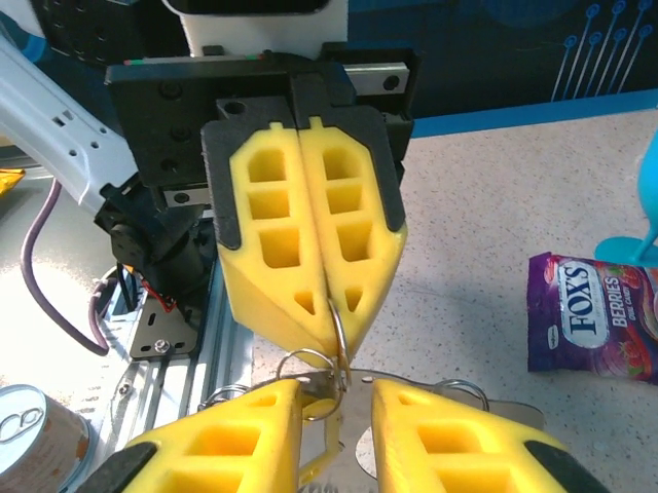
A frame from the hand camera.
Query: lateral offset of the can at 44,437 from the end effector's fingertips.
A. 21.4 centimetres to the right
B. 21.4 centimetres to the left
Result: B
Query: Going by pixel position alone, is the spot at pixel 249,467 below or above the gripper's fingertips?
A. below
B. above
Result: A
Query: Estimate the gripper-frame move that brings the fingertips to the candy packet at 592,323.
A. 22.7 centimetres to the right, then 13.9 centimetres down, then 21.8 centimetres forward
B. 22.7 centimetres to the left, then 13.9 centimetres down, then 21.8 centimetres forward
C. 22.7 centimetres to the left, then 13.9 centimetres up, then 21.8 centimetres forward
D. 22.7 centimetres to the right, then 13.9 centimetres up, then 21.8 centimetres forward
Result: A
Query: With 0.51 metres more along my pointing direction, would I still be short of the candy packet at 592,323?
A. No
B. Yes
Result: A
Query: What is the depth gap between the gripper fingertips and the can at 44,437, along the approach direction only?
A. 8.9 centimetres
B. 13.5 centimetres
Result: B
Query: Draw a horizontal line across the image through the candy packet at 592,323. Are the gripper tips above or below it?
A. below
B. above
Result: A
